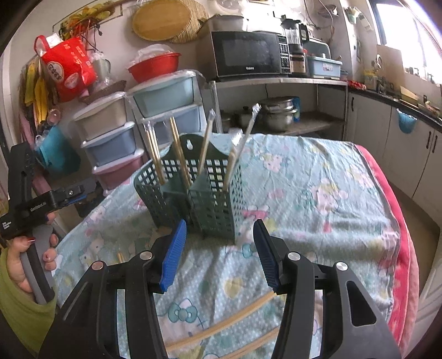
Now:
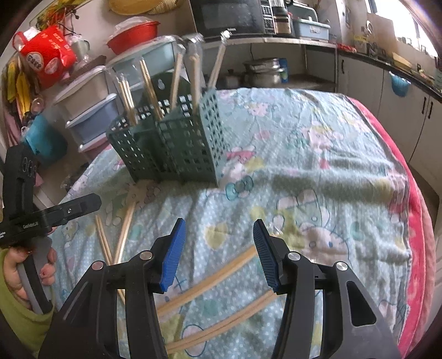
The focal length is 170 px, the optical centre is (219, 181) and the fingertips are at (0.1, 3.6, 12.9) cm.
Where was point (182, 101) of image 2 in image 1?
[208, 164]
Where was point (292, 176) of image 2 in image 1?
[298, 241]
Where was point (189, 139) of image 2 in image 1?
[214, 200]
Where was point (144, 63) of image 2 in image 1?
[173, 120]
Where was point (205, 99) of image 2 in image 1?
[234, 175]
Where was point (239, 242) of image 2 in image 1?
[251, 294]
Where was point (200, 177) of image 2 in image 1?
[221, 235]
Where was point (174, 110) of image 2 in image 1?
[202, 174]
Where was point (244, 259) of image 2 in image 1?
[255, 307]
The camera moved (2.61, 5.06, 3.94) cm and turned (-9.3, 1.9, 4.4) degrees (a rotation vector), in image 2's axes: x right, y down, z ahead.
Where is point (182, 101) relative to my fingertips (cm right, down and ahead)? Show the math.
In image 1: (208, 164)
Lens distortion: too large to triangulate
Depth ≈ 23.7 cm
Right of the camera ≈ -5.7 cm
Down from the camera ≈ -12.4 cm
Offset = (right, down, depth) - fingertips = (-5.7, -12.4, 23.7) - (0.1, 3.6, 12.9) = (-5.8, -16.0, 10.8) cm
If I closed now, would that point be between the fingertips? no
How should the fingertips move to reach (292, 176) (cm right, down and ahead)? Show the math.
In image 1: (298, 241)
Lens distortion: too large to triangulate
Depth ≈ 21.2 cm
Right of the camera ≈ 9.7 cm
Down from the camera ≈ -0.6 cm
Offset = (right, down, depth) - fingertips = (9.7, -0.6, 21.2) - (0.1, 3.6, 12.9) = (9.6, -4.2, 8.3) cm
If I closed now, would that point be between the fingertips? no
